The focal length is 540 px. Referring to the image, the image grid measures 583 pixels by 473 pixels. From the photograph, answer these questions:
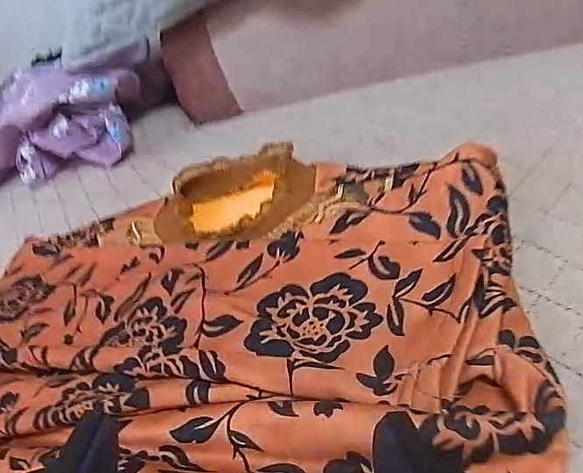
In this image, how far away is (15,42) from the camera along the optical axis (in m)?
1.041

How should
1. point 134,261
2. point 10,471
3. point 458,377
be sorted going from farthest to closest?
point 134,261 > point 10,471 > point 458,377

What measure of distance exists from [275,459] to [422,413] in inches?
3.09

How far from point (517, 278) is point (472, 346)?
2.83 inches

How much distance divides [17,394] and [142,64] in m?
0.553

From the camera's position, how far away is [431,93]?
0.532 meters

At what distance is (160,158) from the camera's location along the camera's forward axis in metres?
0.654

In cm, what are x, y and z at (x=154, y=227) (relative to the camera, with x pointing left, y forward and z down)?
(12.6, 48.8, -0.9)

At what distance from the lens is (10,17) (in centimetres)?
100.1

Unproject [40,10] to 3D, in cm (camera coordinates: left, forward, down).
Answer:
(51.6, 98.5, -48.9)

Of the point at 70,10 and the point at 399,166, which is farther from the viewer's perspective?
the point at 70,10

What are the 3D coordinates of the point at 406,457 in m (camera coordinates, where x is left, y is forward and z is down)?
(-0.023, 0.095, 0.042)

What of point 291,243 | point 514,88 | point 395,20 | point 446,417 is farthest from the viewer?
point 395,20

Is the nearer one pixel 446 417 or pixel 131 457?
pixel 446 417

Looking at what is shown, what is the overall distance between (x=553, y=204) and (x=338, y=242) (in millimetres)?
155

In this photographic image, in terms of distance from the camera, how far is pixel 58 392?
1.067ft

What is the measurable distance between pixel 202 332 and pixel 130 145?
0.443 meters

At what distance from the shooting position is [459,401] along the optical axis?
0.240 meters

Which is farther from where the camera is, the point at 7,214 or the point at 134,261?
the point at 7,214

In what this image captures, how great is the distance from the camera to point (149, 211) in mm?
507

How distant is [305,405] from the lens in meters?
0.254

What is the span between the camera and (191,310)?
1.149 ft

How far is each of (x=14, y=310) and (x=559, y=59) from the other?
60.3 cm
